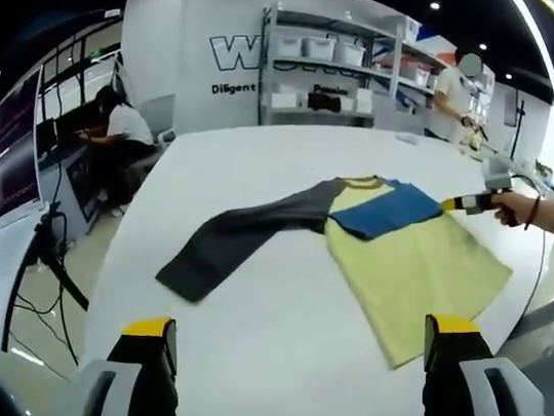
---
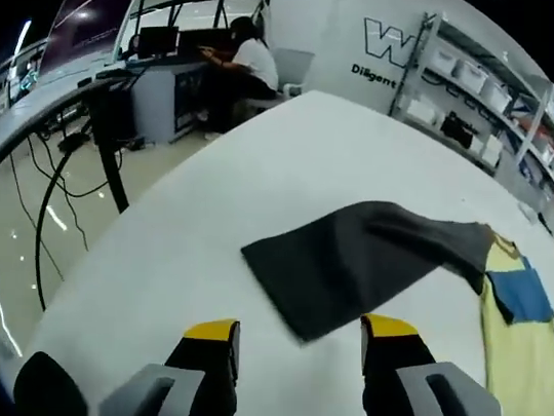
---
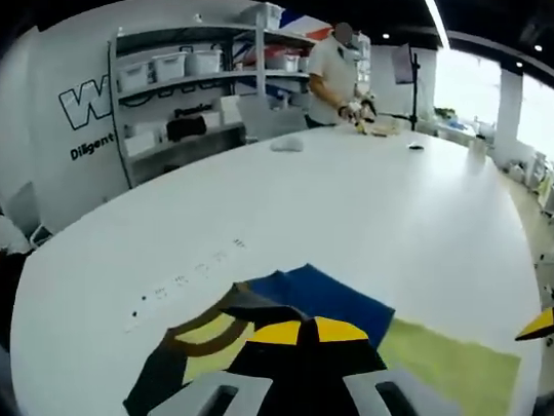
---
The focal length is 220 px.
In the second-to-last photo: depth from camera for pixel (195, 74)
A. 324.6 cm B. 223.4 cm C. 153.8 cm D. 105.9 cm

C

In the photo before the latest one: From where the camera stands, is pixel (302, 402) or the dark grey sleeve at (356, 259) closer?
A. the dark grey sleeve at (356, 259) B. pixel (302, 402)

B

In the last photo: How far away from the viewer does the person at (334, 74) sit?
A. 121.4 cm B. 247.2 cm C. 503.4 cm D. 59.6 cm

A

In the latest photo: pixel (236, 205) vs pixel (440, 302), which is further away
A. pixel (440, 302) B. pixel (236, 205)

B

